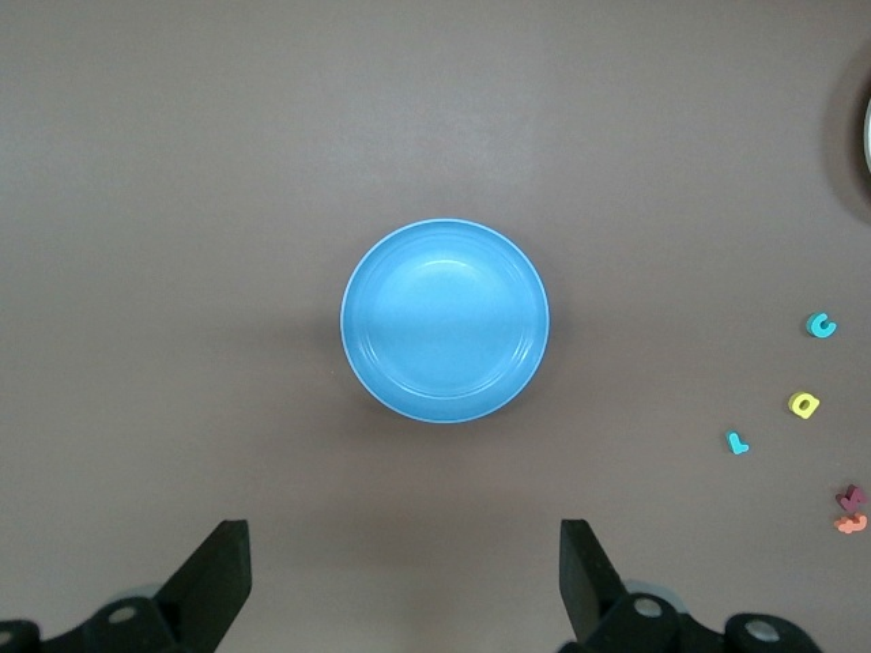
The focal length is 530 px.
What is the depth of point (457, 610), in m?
0.591
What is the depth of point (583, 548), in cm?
13.0
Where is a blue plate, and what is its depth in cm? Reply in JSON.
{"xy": [445, 320], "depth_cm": 52.0}
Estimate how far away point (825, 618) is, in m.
0.603
